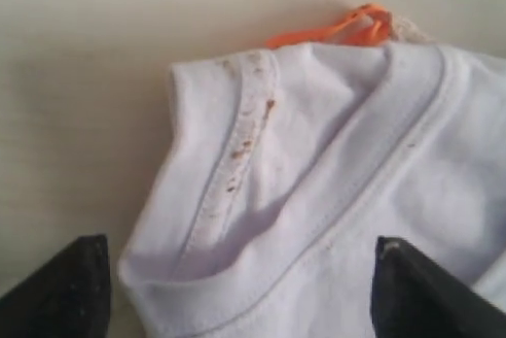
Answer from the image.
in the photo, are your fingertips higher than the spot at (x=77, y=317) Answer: yes
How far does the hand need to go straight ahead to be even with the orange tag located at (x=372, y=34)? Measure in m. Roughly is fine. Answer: 0.06 m
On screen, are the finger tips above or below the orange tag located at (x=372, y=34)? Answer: below
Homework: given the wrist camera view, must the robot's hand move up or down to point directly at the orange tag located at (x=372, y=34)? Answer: up
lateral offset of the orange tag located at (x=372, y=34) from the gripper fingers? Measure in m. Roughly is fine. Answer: right: 0.04 m
